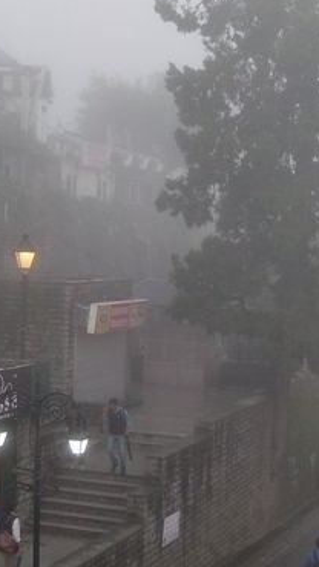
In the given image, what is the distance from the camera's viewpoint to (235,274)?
83.9 feet

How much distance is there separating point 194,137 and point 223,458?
9.16m

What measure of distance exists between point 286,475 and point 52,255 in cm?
1905

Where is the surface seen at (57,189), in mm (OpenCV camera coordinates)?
(-5010, -4604, 46751)

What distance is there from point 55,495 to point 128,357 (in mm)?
9676

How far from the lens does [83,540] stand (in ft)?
57.4

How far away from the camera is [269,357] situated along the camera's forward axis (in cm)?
2837

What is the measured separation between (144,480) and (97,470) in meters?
2.41

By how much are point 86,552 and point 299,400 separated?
50.1 ft

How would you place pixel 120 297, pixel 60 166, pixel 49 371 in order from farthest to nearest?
pixel 60 166
pixel 120 297
pixel 49 371

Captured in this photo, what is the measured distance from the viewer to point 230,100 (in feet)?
84.6

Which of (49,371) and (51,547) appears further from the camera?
(49,371)

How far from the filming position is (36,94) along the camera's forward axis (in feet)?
169

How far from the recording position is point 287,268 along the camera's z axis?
2534cm

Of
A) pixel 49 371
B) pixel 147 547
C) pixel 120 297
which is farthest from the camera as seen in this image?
pixel 120 297

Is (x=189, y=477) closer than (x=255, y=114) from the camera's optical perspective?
Yes

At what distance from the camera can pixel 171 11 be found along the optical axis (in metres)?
26.4

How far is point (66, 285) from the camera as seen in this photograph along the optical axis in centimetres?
2282

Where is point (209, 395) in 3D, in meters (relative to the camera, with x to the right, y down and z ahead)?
(1.60, 3.60, 29.79)

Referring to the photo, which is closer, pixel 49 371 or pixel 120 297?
pixel 49 371

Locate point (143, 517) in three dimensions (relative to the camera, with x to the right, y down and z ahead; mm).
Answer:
(-291, 4248, 16900)

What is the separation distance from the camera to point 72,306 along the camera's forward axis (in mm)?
22901

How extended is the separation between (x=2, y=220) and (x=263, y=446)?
1685cm
